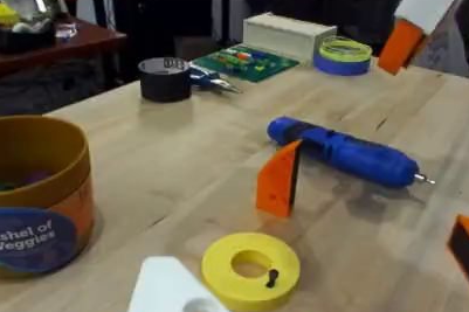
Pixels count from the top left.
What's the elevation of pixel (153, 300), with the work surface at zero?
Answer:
202 mm
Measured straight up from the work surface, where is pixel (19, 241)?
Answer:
51 mm
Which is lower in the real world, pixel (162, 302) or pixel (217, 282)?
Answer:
pixel (217, 282)
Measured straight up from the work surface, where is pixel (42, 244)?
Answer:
41 mm
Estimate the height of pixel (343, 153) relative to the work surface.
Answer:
30 mm
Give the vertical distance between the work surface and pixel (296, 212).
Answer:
0 mm
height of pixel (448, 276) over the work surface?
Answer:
0 mm
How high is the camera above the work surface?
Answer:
286 mm
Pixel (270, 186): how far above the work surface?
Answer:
35 mm
